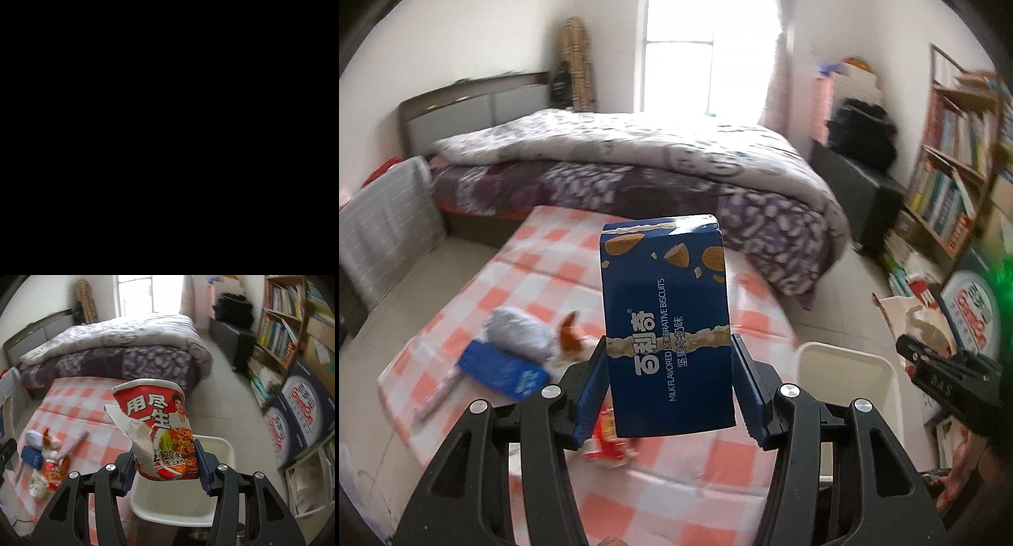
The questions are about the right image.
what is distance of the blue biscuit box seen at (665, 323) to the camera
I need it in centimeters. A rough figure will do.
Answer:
11
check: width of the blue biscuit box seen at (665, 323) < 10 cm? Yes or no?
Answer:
Yes.
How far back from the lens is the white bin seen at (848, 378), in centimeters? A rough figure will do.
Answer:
36
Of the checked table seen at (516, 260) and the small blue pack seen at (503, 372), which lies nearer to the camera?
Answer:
small blue pack
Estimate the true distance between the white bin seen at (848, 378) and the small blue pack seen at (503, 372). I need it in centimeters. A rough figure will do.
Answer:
55
